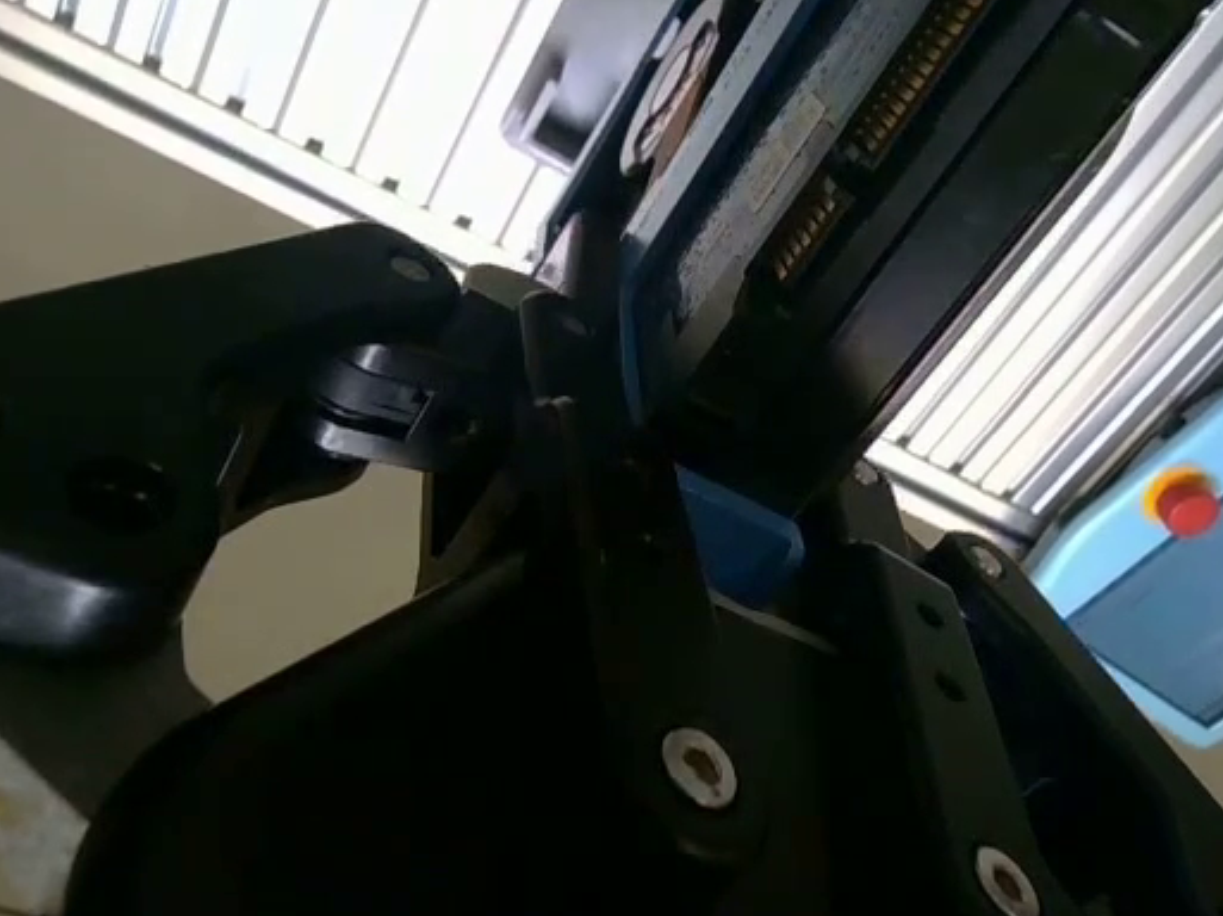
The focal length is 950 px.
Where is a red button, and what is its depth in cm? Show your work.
Location: (1188, 506)
Edges: (1163, 524), (1213, 491)
Apparent size = √((1213 - 1163)² + (524 - 491)²) = 60 px
Actual size ≈ 3.0 cm
Distance = focal length × actual size / apparent size = 950 × 3.0 / 60 = 47.5 cm
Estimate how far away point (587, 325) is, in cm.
12.2
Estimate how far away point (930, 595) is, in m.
0.102
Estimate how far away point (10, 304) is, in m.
0.079
